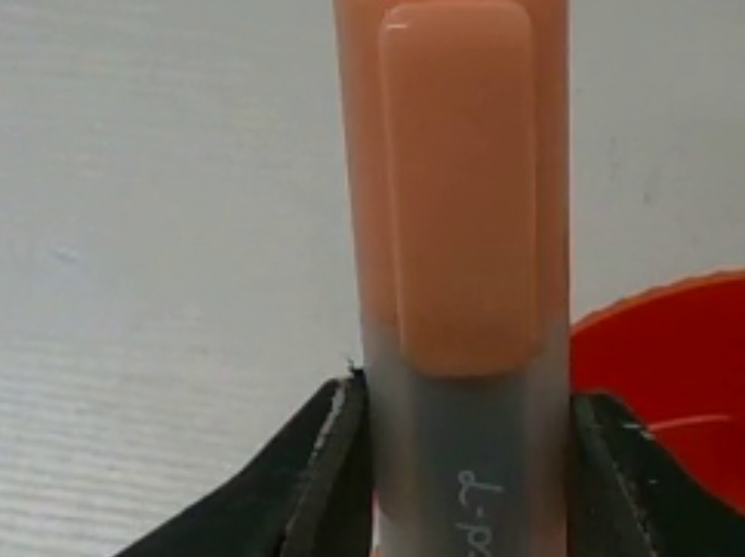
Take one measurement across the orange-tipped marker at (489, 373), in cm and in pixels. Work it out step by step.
Real span: about 2.1 cm
Opposite edges: (369, 375), (566, 372)
Span in the image = sqrt((566 - 369)^2 + (375 - 372)^2) = 197 px
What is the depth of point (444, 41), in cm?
11.2
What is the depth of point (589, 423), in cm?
12.7
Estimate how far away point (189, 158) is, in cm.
32.2
